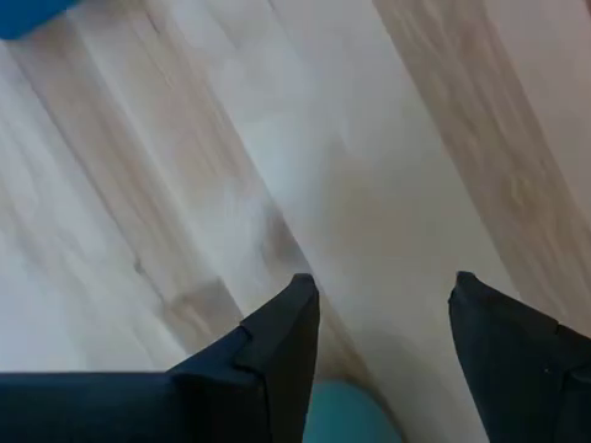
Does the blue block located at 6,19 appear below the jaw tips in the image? no
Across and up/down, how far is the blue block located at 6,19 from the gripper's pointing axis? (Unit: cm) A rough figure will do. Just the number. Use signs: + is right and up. (-16, 8)
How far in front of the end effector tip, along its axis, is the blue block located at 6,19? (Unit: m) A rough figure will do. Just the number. 0.10
